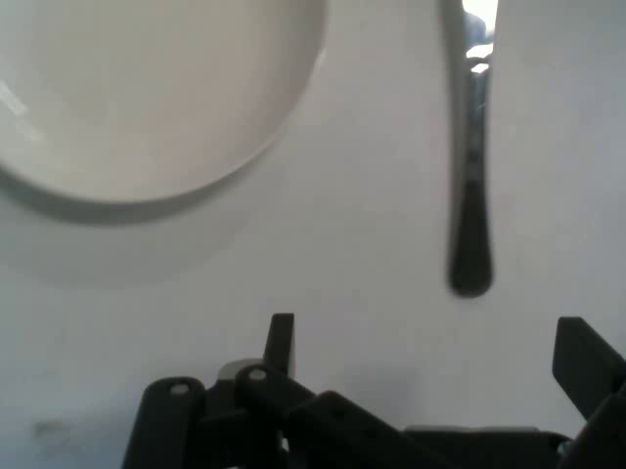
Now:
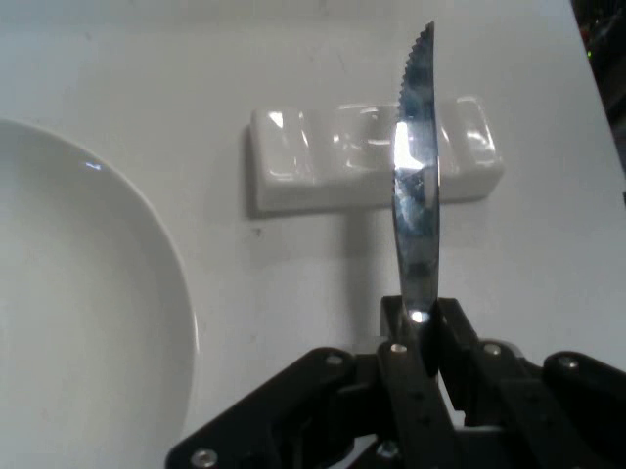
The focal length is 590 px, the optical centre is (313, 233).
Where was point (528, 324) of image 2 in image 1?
[570, 46]
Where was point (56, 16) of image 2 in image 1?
out of view
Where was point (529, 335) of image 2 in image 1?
[569, 54]
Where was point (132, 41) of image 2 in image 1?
out of view
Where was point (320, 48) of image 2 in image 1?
out of view
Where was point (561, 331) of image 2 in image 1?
[596, 54]
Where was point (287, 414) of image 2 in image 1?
on the gripper
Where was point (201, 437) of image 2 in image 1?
on the gripper
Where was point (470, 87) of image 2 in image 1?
out of view
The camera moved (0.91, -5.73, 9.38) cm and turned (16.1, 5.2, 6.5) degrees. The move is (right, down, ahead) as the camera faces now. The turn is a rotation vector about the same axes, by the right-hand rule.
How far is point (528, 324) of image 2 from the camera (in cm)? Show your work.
In image 1: (570, 46)
Lens distortion: small
With the camera's turn undone = (570, 46) rotated by (-16.1, -5.2, -6.5) degrees = (485, 198)
Disparity in y = 198 - 324 = -126 px
Pixels from centre = 198 - 233 = -35 px
Depth = (focal length * move down - pixels from centre * move ahead) / disparity = (590 * (-5.73) - (-35) * 9.38) / (-126) = (-3380.7 - (-328.3)) / (-126) = -3052.4 / (-126) = 24.2 cm
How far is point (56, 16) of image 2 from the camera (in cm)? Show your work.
In image 1: out of view, so can't triangulate
Depth by eye: about 27.1 cm
